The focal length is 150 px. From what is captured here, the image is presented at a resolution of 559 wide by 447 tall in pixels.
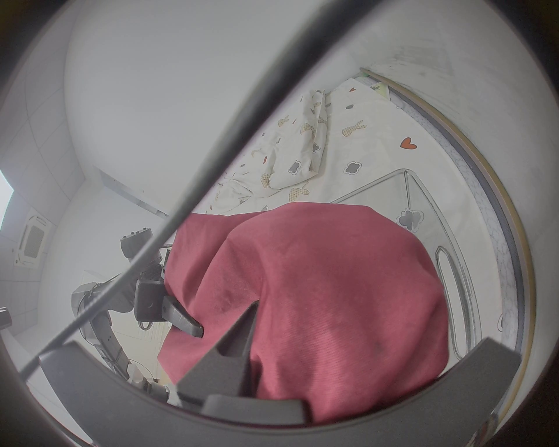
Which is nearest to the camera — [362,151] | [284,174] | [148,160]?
[362,151]

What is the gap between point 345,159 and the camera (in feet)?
1.23

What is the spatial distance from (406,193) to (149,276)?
1.513ft

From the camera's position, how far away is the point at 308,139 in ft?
1.48

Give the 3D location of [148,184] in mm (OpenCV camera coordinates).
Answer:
(-1805, -554, 1663)

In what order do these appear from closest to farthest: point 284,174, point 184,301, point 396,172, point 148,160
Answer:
point 184,301 < point 396,172 < point 284,174 < point 148,160

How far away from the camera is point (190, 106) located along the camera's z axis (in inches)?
31.93

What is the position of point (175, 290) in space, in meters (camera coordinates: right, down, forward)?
(-0.107, 0.069, 0.131)

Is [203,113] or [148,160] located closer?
[203,113]

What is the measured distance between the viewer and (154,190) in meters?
1.79

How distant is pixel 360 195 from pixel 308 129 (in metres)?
0.33

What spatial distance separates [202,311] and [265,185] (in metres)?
0.47

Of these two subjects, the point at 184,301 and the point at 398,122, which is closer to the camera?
the point at 184,301

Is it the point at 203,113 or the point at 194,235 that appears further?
the point at 203,113

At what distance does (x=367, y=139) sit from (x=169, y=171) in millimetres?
1862

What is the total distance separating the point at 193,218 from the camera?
0.14 metres

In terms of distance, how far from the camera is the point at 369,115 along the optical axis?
0.37m

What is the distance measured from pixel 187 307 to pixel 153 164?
77.04 inches

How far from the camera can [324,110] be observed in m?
0.56

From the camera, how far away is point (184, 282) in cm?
12.5

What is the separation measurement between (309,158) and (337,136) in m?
0.15

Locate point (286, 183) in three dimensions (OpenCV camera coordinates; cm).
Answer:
(2.6, -13.0, 47.5)

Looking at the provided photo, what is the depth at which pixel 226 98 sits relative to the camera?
771 millimetres
